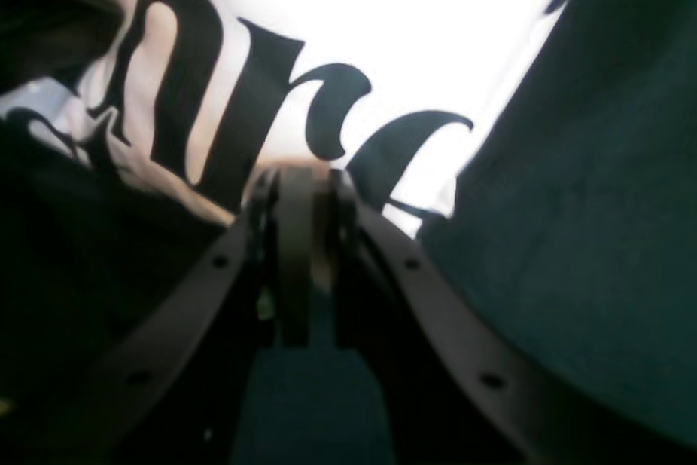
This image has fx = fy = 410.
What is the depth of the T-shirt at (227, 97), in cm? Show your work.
Physical size ≈ 19.4 cm
Opposite edges: (0, 97), (509, 97)
Size in pixels = 509 - 0 = 509 px
Distance from the camera = focal length × physical size / size in pixels = 410 × 19.4 / 509 = 15.6 cm
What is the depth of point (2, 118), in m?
0.169
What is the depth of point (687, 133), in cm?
13.2
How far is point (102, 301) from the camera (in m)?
0.185
